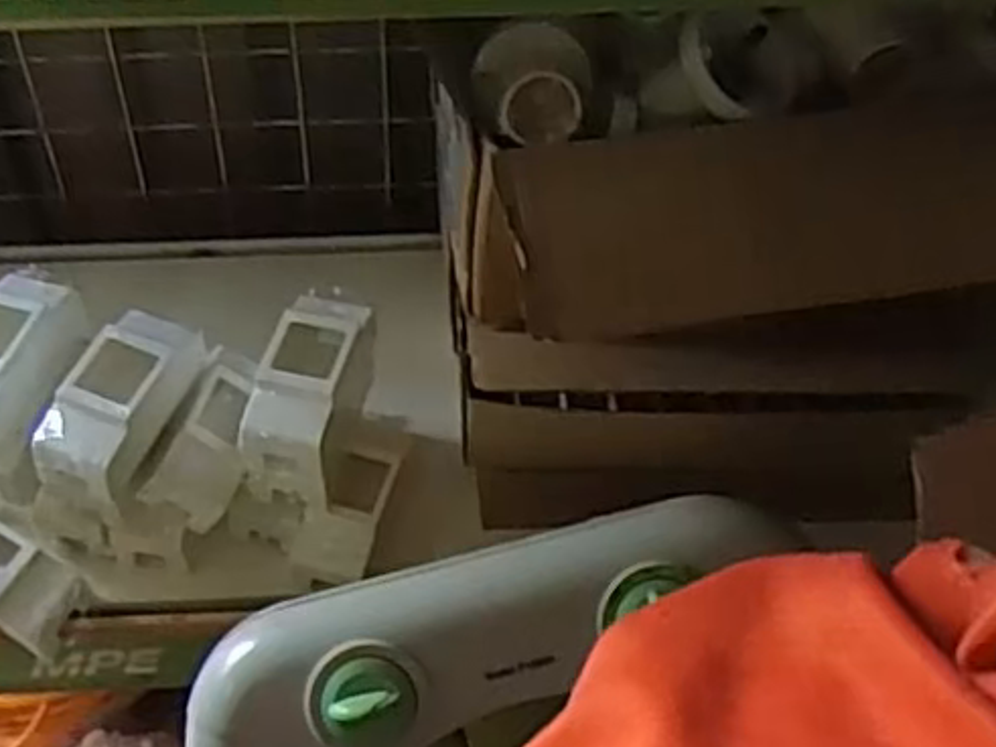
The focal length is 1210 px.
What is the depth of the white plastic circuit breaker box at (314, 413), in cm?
66.5
